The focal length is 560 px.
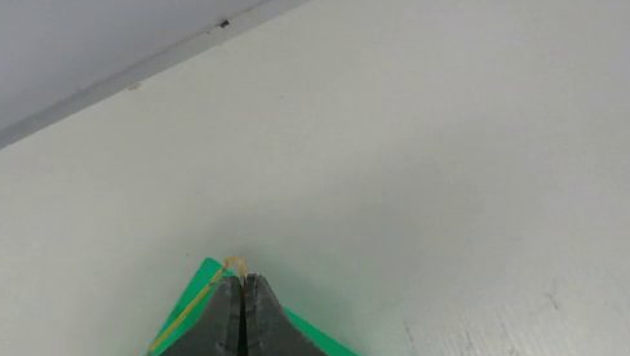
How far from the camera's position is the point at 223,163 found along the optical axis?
15.81 inches

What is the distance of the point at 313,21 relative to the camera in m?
0.424

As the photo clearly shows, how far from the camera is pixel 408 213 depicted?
14.84 inches

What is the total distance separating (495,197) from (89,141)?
0.299 m

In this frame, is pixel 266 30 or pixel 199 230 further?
pixel 266 30

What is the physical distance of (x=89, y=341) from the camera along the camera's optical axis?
14.88 inches

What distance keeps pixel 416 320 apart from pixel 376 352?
0.033m

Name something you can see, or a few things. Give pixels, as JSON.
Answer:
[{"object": "yellow strand", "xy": [189, 308]}]

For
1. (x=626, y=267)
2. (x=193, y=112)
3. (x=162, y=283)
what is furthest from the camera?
(x=193, y=112)

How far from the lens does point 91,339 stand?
37.8 cm

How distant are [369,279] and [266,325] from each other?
0.272 metres

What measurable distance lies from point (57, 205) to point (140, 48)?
13.9cm

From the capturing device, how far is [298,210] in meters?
0.386

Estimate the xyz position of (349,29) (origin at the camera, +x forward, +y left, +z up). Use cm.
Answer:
(41.8, -2.2, 10.9)

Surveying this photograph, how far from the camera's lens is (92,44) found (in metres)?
0.397

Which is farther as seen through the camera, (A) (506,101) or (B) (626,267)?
(A) (506,101)

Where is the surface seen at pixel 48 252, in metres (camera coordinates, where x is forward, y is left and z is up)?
(0.399, 0.206, -0.056)

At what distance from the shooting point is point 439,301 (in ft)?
1.179
